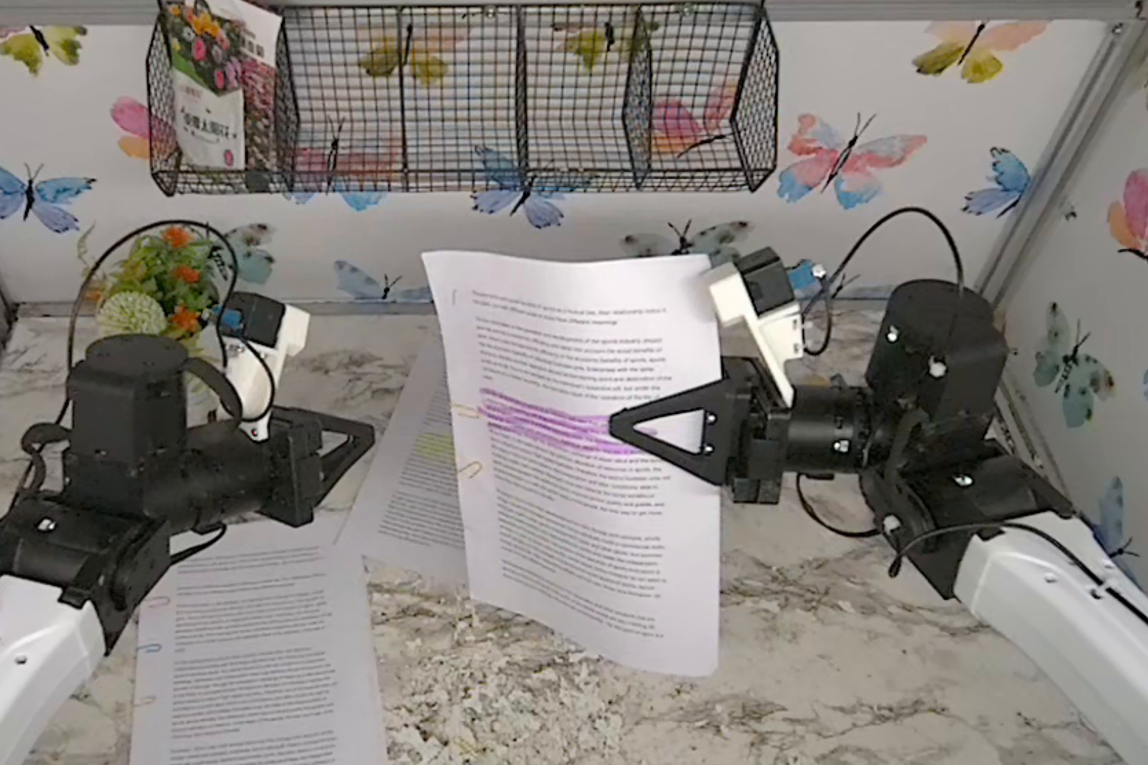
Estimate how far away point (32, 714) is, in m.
0.498
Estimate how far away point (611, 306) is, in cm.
65.5
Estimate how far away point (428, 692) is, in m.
0.931
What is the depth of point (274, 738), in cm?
90.3
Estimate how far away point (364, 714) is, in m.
0.918
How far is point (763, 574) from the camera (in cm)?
101.1
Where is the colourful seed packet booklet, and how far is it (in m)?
(211, 63), 0.914 m
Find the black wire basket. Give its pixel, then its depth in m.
(409, 80), 1.001 m
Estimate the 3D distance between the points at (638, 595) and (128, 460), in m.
0.358
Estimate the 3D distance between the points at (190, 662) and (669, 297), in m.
0.568
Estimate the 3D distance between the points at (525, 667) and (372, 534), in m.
0.199
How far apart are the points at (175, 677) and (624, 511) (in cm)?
47.2
